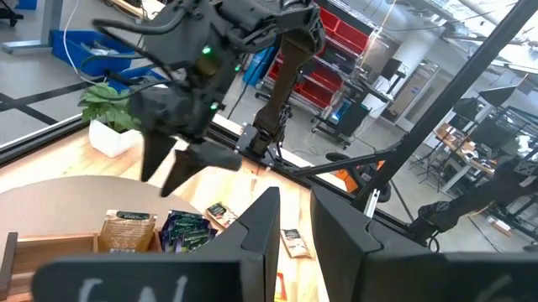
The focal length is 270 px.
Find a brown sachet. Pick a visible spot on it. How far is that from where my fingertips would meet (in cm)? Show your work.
Where the fingertips would meet: at (296, 201), depth ≈ 11.0 cm
Brown sachet: at (126, 235), depth ≈ 37.3 cm
Ahead = object depth − fingertip depth = 37.3 − 11.0 = 26.3 cm
Right of the fingertips ≈ -21.0 cm
Down from the fingertips ≈ 9.4 cm
Straight-line distance = √(ahead² + right² + down²) = √(26.3² + (-21.0)² + 9.4²) = 34.9 cm
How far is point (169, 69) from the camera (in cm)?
27.2
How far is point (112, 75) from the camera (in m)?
2.172
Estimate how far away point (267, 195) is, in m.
0.096
